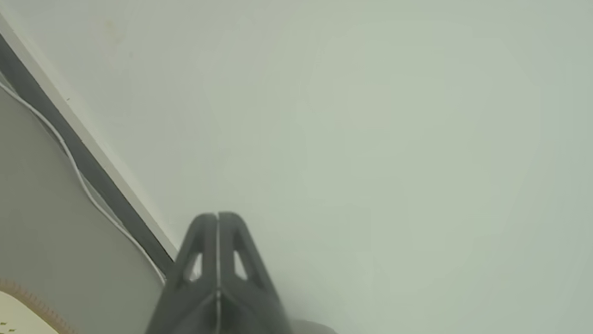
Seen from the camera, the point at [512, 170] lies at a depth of 30in.
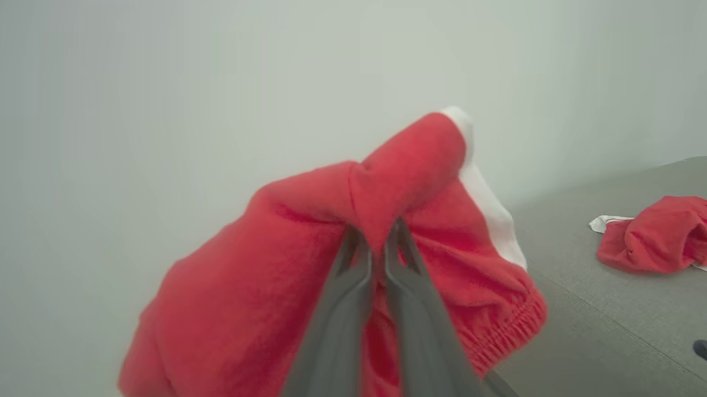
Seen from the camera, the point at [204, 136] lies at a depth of 20in.
